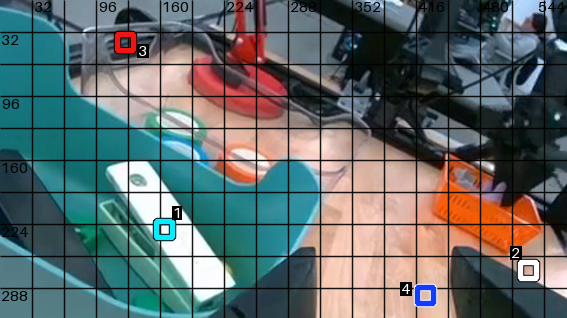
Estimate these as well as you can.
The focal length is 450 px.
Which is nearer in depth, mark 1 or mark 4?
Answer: mark 1
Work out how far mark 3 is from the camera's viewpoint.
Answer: 63.4cm
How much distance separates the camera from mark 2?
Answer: 57.8cm
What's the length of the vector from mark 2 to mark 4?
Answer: 23.1cm
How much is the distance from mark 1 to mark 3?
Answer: 38.9cm
